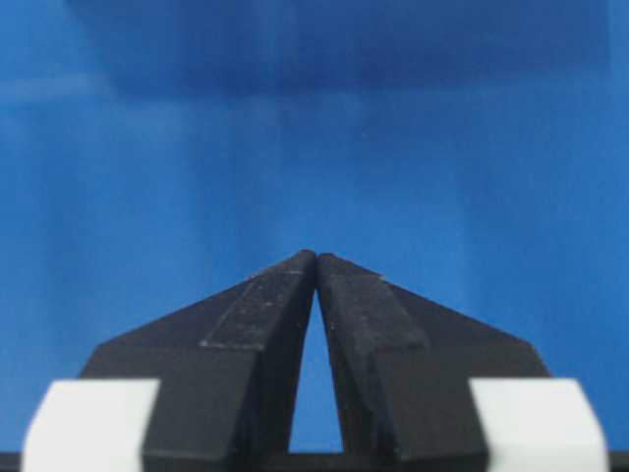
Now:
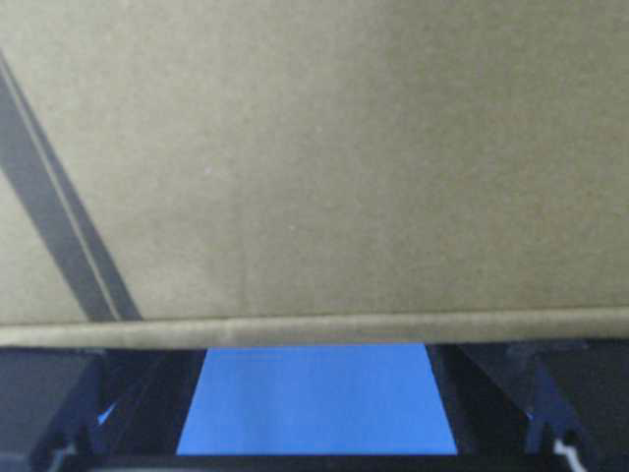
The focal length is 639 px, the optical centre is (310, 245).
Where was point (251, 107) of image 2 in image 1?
out of view
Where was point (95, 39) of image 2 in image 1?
out of view
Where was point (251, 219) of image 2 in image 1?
out of view
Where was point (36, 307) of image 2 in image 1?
out of view
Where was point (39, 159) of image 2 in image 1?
out of view
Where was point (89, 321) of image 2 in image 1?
out of view
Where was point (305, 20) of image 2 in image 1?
out of view
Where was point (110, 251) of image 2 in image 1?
out of view
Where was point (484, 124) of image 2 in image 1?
out of view
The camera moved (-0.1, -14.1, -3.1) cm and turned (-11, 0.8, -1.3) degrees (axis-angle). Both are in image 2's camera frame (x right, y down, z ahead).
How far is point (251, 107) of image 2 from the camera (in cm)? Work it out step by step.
Same point in image 1: out of view, so can't triangulate
Depth ≈ 8.2 cm
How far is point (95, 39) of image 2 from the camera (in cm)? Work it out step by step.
Same point in image 1: out of view, so can't triangulate
Depth ≈ 7.8 cm
